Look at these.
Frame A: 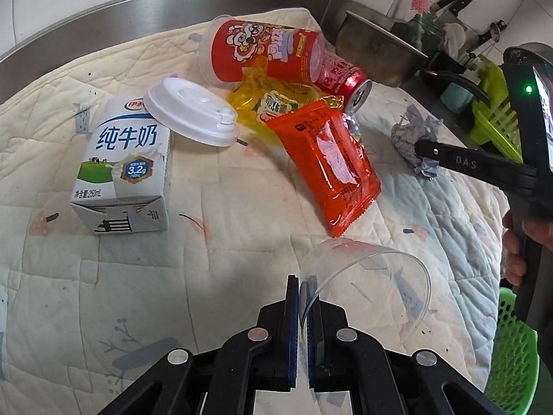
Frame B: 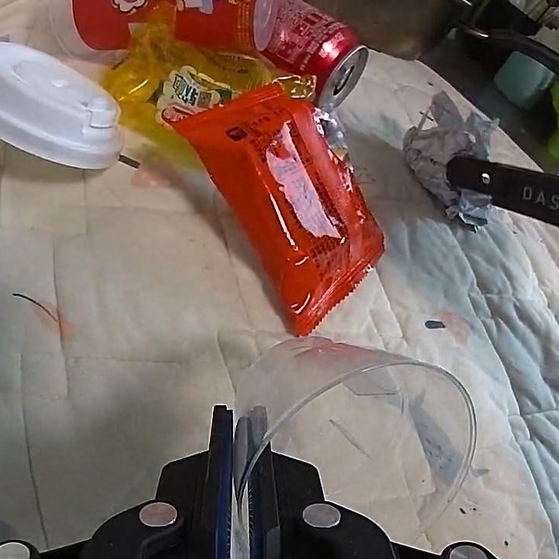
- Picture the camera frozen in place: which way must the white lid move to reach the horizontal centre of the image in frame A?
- Right
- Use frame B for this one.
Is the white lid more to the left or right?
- Left
